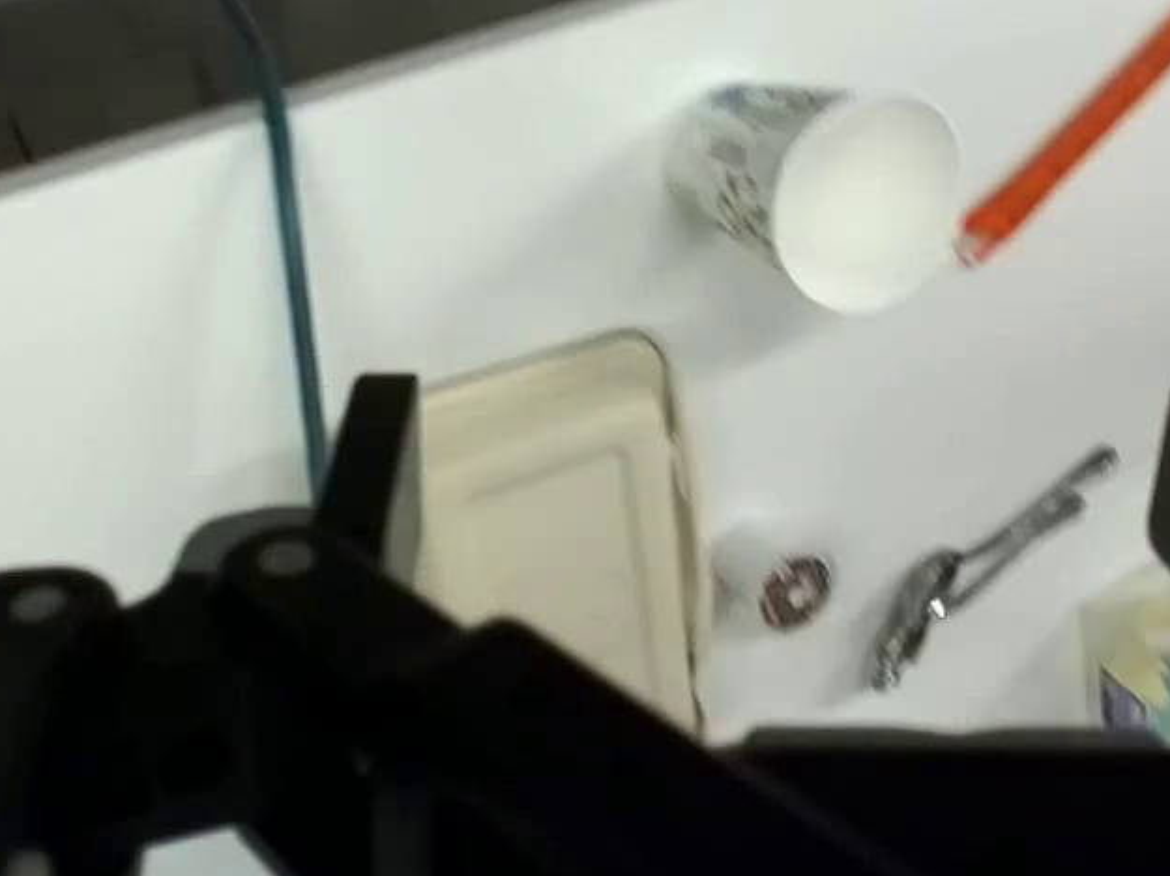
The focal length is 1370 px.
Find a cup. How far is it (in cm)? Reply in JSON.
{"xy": [811, 167], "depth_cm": 50.4}
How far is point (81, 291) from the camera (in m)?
0.517
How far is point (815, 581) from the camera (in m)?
0.652
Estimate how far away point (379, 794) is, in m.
0.096
